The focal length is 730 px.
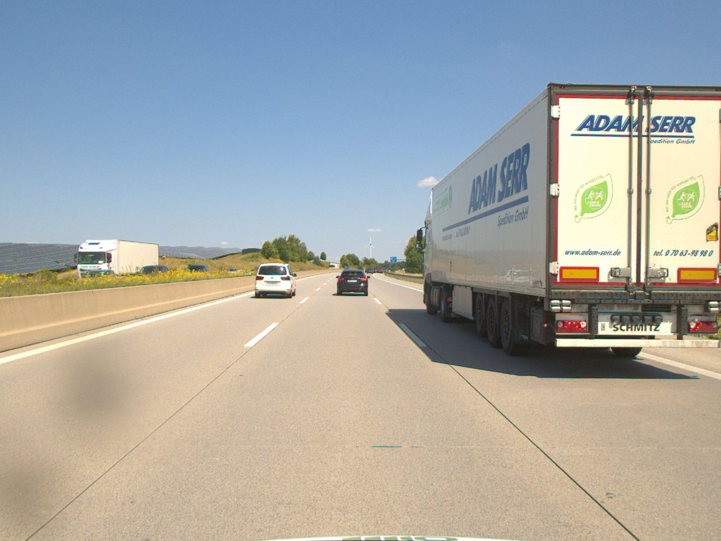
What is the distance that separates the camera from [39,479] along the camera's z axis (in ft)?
16.9

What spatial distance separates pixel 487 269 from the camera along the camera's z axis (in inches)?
582

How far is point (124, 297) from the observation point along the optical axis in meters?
20.4

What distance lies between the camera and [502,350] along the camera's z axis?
13.6 meters

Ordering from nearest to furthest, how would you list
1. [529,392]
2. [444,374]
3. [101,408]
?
1. [101,408]
2. [529,392]
3. [444,374]

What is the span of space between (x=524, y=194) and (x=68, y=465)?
8225 millimetres

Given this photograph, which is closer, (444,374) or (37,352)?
(444,374)

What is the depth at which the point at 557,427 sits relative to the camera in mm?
7185

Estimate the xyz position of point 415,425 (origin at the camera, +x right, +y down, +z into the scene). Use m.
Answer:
(0.53, 1.43, 7.08)

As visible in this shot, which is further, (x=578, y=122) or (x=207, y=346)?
(x=207, y=346)

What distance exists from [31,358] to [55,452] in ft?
22.6

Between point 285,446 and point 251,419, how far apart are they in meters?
1.25

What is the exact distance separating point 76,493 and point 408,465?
241 centimetres

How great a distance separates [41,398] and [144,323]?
11.3m

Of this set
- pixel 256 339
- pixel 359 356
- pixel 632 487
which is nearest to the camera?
pixel 632 487

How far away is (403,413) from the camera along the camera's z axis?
7728mm

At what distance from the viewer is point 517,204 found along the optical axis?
12.2 m

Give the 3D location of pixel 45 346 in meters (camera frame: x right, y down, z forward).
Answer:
(-6.05, 1.38, 13.98)

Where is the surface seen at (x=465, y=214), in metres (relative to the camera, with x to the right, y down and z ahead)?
(2.51, -1.28, 17.36)

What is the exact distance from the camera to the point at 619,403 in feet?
27.7

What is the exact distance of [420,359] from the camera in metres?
12.3

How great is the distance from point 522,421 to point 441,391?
1848 mm

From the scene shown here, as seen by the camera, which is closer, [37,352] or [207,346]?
[37,352]
